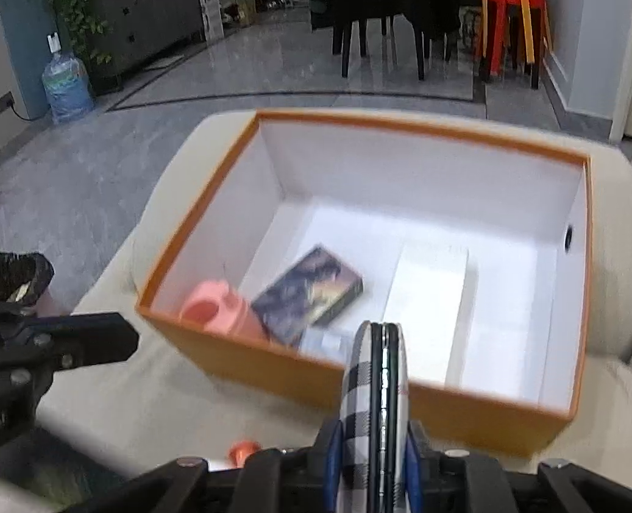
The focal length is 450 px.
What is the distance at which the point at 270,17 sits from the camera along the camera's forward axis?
154.08 inches

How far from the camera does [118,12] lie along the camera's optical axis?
2474 mm

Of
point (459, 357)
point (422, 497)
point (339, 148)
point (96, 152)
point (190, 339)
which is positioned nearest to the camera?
point (422, 497)

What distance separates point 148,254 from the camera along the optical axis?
21.33 inches

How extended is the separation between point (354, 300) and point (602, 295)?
0.24 m

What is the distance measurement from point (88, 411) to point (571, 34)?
1968mm

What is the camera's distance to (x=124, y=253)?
0.60 meters

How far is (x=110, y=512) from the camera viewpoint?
6.6cm

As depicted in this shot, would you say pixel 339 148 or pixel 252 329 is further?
pixel 339 148

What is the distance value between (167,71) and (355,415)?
3.20 meters

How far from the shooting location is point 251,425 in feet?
1.14

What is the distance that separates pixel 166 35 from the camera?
9.770 ft

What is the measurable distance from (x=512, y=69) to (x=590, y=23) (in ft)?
2.46

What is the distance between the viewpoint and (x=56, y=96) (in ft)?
7.65

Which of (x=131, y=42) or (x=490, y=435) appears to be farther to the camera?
(x=131, y=42)

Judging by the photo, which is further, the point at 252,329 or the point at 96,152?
the point at 96,152

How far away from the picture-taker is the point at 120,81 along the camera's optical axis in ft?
8.74

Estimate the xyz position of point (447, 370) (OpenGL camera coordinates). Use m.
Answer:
(0.096, -0.082, -0.317)

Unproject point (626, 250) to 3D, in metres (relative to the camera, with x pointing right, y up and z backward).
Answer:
(0.315, 0.017, -0.392)

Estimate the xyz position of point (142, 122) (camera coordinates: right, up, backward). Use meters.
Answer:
(-0.876, 0.688, -2.113)

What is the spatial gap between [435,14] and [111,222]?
5.137 ft

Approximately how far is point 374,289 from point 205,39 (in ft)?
12.14

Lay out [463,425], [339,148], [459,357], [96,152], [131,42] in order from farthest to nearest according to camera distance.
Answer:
[131,42]
[96,152]
[339,148]
[459,357]
[463,425]
